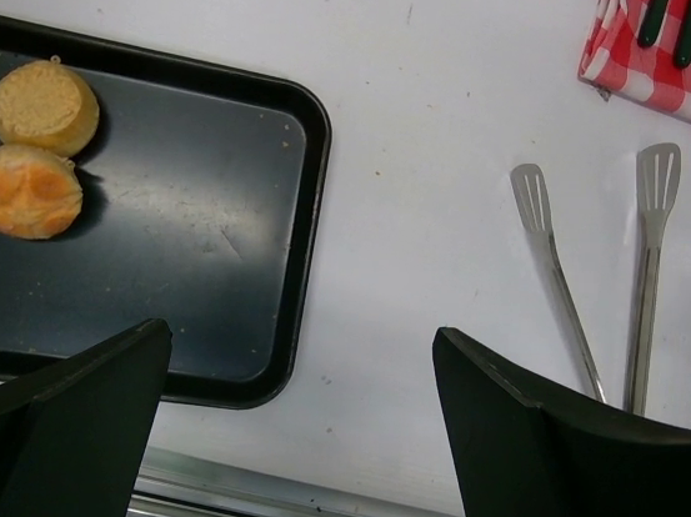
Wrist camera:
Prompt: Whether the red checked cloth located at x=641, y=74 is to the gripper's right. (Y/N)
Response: Y.

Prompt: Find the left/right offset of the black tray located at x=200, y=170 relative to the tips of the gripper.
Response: Left: 0.083m.

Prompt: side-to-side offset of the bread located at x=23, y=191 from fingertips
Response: Left: 0.175m.

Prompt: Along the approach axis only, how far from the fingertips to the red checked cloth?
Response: 0.310m.

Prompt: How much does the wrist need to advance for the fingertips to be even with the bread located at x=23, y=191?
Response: 0.145m.

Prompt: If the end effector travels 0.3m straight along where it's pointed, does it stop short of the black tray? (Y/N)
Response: N.

